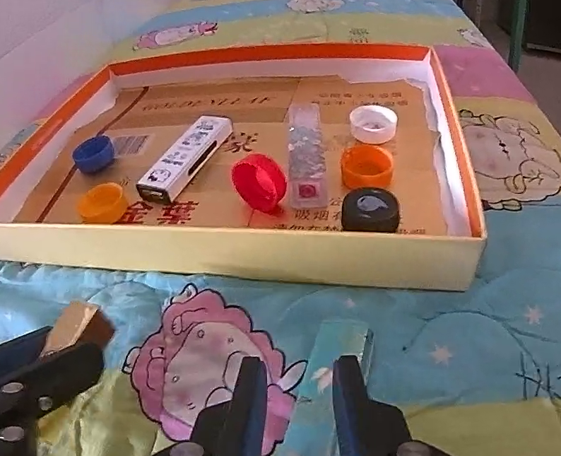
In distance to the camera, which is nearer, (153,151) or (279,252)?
(279,252)

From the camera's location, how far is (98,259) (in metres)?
0.215

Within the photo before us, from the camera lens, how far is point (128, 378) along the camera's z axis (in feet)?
0.562

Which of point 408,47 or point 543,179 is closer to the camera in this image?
point 543,179

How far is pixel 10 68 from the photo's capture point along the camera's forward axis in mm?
385

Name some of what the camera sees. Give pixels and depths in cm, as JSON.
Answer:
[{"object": "blue box", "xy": [318, 434], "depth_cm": 13.7}, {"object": "tray", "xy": [236, 252], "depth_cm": 19.1}]

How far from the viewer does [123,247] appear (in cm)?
20.4

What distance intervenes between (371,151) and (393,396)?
14.8 centimetres

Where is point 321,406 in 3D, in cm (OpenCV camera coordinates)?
(1.4, 6.4, 14.7)

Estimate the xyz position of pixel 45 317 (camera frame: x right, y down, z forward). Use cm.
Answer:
(-12.4, 4.5, 20.2)

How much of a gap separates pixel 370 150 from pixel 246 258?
107 mm

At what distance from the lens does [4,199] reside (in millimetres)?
265

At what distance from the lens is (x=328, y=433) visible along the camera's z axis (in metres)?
0.138

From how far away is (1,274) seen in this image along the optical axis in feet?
0.755

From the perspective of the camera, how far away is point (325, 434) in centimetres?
13.7

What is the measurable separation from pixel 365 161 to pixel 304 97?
10.8 cm

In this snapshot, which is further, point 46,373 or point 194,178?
point 194,178

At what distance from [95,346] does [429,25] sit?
503mm
